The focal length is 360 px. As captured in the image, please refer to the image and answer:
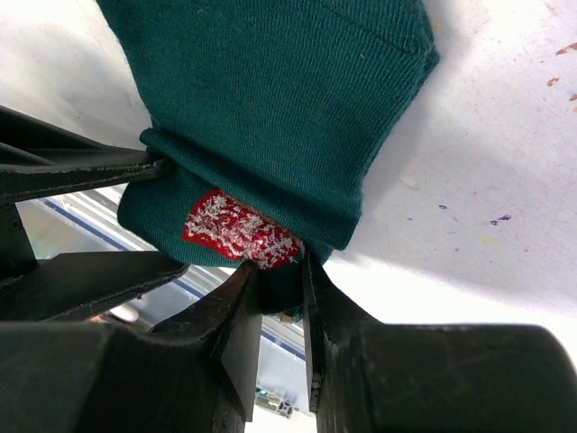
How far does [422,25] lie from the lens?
65 millimetres

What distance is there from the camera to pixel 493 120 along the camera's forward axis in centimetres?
8.0

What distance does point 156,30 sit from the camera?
0.095 m

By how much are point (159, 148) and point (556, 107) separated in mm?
119

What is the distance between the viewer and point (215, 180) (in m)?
0.125

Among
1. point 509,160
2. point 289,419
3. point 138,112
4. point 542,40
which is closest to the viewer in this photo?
point 542,40

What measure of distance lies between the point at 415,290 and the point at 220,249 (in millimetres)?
86

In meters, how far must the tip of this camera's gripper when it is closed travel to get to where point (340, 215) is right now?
0.040

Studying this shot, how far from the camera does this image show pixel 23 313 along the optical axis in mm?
124

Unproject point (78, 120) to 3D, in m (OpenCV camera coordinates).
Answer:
(-0.104, -0.045, 0.168)

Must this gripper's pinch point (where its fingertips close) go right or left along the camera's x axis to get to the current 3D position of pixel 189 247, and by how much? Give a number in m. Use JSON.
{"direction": "left", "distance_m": 0.034}

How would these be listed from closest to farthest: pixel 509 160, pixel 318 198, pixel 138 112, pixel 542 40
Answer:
pixel 542 40 < pixel 509 160 < pixel 318 198 < pixel 138 112

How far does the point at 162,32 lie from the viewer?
9.5 cm

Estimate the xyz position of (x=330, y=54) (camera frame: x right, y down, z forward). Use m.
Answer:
(0.008, -0.035, 0.078)

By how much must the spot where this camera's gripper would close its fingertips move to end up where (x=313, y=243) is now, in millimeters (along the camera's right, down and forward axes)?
(11, -8, -24)

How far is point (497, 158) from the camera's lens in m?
0.087

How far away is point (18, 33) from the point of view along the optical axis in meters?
0.133

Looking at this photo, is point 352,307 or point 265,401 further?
point 265,401

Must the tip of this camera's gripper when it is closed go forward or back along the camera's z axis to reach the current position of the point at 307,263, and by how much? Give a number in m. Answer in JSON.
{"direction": "back", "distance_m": 0.025}

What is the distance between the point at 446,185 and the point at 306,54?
5.3 cm

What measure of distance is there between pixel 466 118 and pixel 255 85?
2.11 inches

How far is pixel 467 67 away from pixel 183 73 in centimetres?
7.5

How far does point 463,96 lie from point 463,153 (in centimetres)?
1.7

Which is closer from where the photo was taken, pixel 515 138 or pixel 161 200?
pixel 515 138

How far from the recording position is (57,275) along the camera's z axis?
0.146 metres

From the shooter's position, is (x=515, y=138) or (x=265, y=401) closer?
(x=515, y=138)

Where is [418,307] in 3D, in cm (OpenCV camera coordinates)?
(5.8, 4.3, 16.6)
